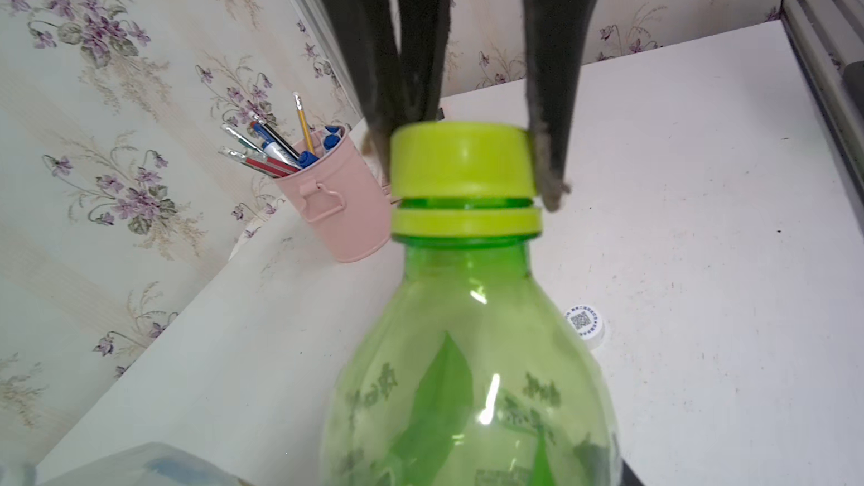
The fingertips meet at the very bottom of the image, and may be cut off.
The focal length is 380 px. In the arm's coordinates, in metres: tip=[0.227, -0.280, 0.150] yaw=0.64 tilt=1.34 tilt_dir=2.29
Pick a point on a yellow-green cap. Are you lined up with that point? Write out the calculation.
Yellow-green cap: pixel (458, 162)
Where the gripper would land if it went straight down: (484, 466)
Offset right in the picture ≈ 0.019 m, ignoring height (the point only appears left of the landing spot because of the viewpoint)
Offset up in the picture ≈ 0.022 m
Picture right, in the arm's axes = (cos(yaw), sin(yaw)) = (cos(0.64), sin(0.64)) = (0.802, 0.597)
Picture up, in the arm's axes = (-sin(yaw), cos(yaw)) = (-0.597, 0.802)
Move = offset right × picture right + offset up × picture up = 0.019 × (0.802, 0.597) + 0.022 × (-0.597, 0.802) = (0.002, 0.029) m
Goal = tip + move = (0.227, -0.280) + (0.002, 0.029) = (0.229, -0.251) m
Distance to move = √(0.002² + 0.029²) = 0.029 m
Lined up (within 0.02 m)? 0.029 ≥ 0.02, so no
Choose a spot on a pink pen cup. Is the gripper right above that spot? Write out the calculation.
Pink pen cup: pixel (336, 194)
Where the gripper would land if it went straight down: (484, 466)
Offset right in the picture ≈ -0.176 m
Offset up in the picture ≈ 0.287 m
Picture right, in the arm's axes = (cos(yaw), sin(yaw)) = (cos(0.64), sin(0.64)) = (0.802, 0.597)
Picture up, in the arm's axes = (-sin(yaw), cos(yaw)) = (-0.597, 0.802)
Move = offset right × picture right + offset up × picture up = -0.176 × (0.802, 0.597) + 0.287 × (-0.597, 0.802) = (-0.312, 0.125) m
Goal = tip + move = (0.227, -0.280) + (-0.312, 0.125) = (-0.085, -0.155) m
Distance to move = √((-0.312)² + 0.125²) = 0.336 m
Lined up (within 0.02 m)? 0.336 ≥ 0.02, so no
